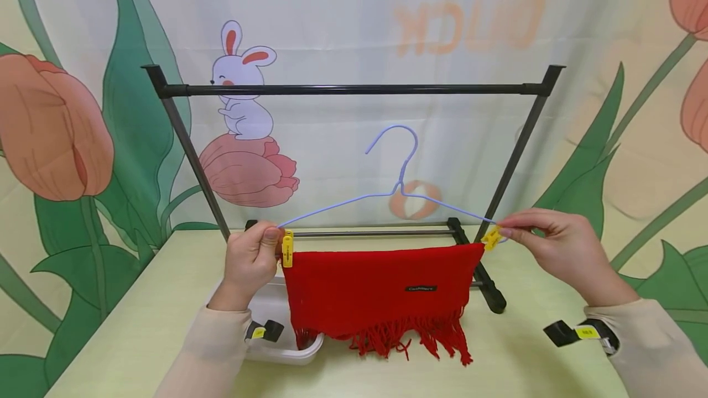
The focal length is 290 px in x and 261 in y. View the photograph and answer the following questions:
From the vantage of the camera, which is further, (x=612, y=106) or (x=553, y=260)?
(x=612, y=106)

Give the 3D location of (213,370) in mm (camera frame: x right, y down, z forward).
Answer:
(-165, 222, 336)

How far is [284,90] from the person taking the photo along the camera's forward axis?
1.883 ft

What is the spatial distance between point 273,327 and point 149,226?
53.6 cm

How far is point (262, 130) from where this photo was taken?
62.7 centimetres

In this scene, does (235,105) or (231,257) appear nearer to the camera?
(231,257)

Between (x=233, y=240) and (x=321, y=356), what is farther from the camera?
(x=321, y=356)

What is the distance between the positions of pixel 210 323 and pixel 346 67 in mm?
518

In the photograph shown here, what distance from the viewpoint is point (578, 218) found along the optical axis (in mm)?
342

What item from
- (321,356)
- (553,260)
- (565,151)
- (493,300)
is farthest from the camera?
(565,151)

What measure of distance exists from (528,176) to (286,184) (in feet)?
1.985

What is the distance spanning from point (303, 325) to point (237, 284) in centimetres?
15.3

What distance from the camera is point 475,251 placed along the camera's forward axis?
0.456 meters

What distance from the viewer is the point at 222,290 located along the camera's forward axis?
37.0 centimetres

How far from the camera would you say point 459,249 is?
45.1 centimetres

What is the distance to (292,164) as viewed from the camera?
2.257 ft

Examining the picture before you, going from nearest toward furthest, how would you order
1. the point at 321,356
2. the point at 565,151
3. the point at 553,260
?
the point at 553,260
the point at 321,356
the point at 565,151

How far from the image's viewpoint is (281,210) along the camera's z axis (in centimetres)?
78.7

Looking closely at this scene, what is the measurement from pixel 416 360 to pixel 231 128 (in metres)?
0.629

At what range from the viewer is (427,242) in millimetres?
725

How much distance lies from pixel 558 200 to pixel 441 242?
28.9cm

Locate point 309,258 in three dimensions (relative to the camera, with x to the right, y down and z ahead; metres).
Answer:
(-0.063, 0.093, 0.406)

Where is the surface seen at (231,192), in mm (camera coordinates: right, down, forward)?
(-318, -20, 746)
